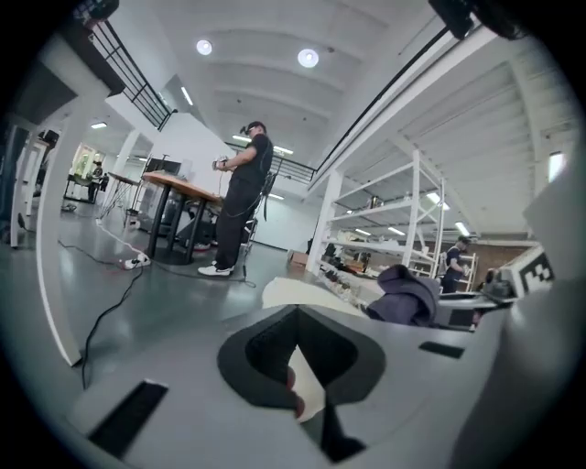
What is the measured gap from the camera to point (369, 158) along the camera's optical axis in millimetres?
2459

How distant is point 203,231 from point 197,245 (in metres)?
0.25

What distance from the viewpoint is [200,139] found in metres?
3.16

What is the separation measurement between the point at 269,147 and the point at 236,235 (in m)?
0.94

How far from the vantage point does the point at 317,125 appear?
500.1cm

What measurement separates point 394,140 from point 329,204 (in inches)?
67.25

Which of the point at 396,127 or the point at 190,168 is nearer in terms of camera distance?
the point at 396,127

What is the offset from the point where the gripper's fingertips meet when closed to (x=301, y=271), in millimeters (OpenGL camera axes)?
(139, -650, -2537)

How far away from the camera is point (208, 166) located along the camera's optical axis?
10.631ft

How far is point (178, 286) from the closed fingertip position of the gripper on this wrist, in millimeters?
1127

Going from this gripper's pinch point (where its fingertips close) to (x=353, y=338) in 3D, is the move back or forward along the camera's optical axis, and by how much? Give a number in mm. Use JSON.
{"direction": "back", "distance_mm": 45}

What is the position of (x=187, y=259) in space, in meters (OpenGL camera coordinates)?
(-1.170, -0.263, -1.281)

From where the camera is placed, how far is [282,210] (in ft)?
20.10

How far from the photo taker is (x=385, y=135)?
152.4 cm

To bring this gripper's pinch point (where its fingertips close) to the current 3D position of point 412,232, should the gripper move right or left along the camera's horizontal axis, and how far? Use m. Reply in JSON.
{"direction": "right", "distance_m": 0.979}

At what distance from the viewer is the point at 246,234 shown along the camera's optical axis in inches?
107.16

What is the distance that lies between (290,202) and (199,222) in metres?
5.10

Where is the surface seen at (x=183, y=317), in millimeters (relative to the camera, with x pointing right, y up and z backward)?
(-579, -429, -545)

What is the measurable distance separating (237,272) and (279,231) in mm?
4626

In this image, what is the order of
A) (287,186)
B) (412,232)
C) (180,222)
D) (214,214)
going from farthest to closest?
(287,186) > (214,214) > (180,222) > (412,232)

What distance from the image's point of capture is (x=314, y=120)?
4.76m

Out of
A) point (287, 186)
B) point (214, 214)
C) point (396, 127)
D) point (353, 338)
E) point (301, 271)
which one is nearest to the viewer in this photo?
point (353, 338)

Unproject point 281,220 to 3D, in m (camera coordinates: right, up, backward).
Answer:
(-0.566, 0.692, -6.131)

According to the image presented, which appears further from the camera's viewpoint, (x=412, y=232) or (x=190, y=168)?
(x=190, y=168)

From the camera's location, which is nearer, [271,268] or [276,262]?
[271,268]

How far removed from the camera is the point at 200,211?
4.360 ft

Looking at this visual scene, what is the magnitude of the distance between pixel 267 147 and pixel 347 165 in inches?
80.78
